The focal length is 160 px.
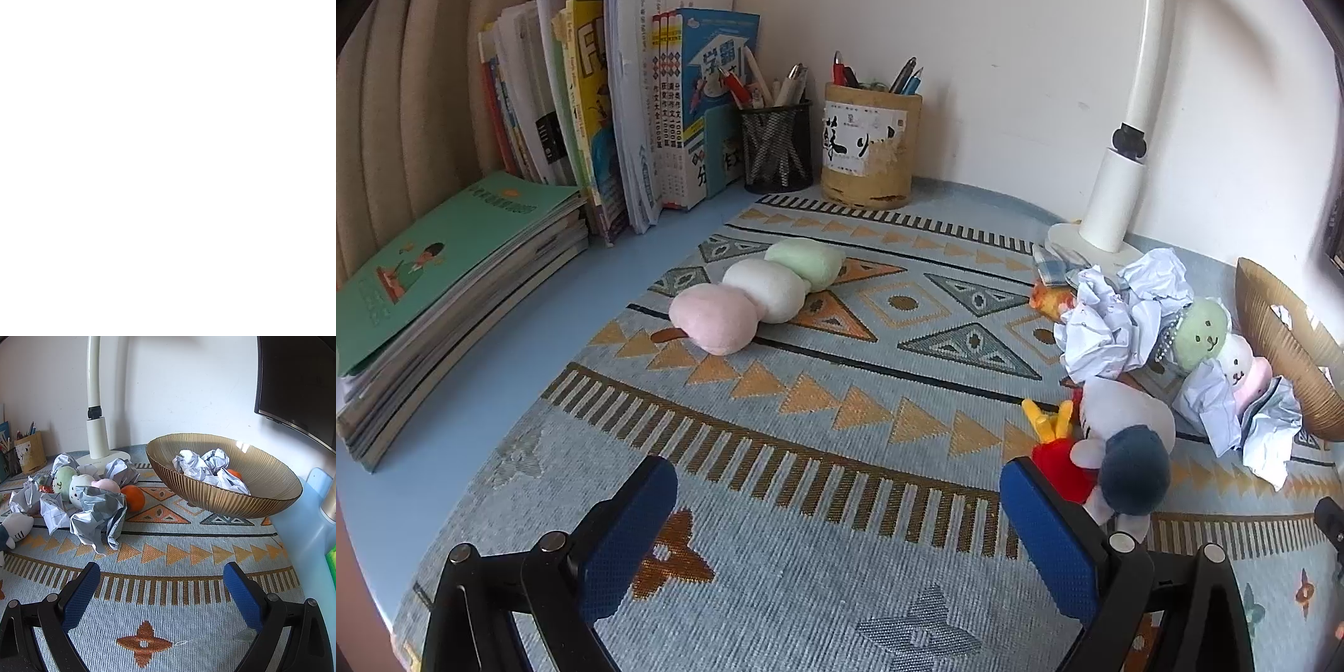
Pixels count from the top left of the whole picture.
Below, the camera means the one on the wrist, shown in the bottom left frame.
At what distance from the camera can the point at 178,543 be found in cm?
18.3

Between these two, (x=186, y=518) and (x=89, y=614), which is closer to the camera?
(x=89, y=614)

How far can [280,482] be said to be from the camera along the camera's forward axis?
243 millimetres

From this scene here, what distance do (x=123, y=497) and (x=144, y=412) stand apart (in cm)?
30.2

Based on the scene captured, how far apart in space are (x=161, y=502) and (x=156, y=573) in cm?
11.9

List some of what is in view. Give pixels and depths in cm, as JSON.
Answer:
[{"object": "ribbed bowl", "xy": [234, 501], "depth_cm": 15.1}, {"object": "orange", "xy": [133, 498], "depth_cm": 20.9}, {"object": "large crumpled paper", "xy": [98, 517], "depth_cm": 14.9}]

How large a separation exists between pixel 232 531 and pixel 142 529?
0.121m

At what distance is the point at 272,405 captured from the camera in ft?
0.796

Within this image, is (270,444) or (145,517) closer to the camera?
(145,517)

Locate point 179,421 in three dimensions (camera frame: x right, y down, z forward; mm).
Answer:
(30, -216, 380)

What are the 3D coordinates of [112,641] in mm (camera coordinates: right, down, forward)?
(-45, 113, 89)

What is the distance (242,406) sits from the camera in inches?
13.34

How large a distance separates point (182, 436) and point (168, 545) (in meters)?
0.252

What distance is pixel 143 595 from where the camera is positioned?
129 mm

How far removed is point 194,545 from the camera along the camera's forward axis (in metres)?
0.182

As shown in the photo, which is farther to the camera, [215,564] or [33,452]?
[33,452]

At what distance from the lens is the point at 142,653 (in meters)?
0.083

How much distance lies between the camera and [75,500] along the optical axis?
189 mm
